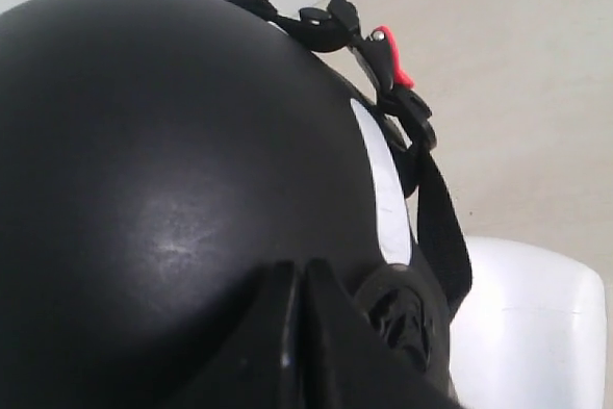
How much should the end effector move right or left, up or down, and forward or back to get to the shell near (157, 161)? 30mm left, 34mm up and 0mm forward, gripper frame.
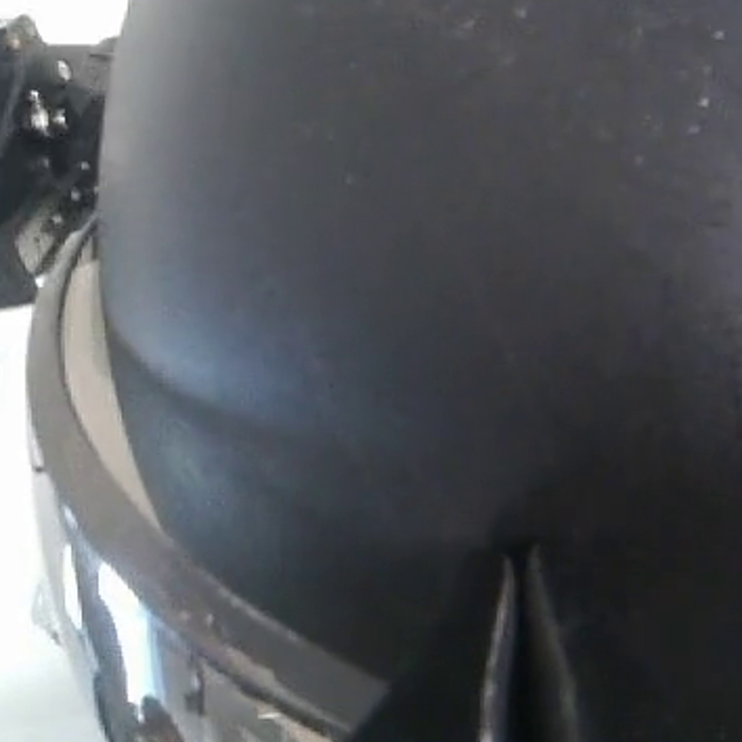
How much should the end effector move right or left, up or down, and forward or back to get to the matte helmet near (694, 198)? 19mm right, 48mm up and 6mm forward, gripper frame.
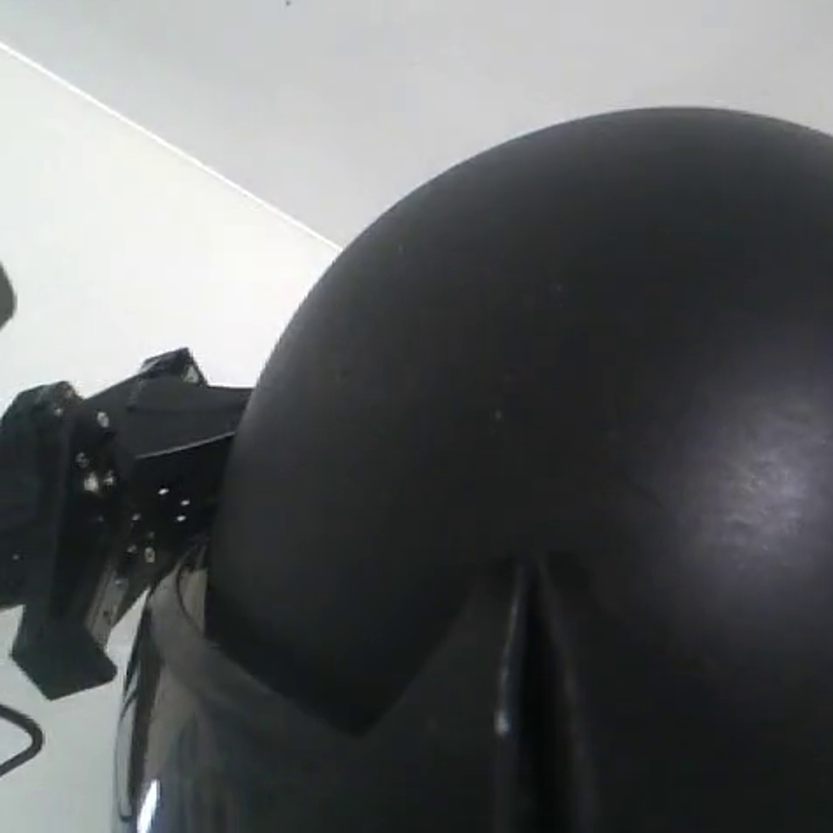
How much should the end effector move right or left, up or down, and forward or back to get to the dome near (675, 352)? 19mm right, 37mm up and 5mm forward, gripper frame.
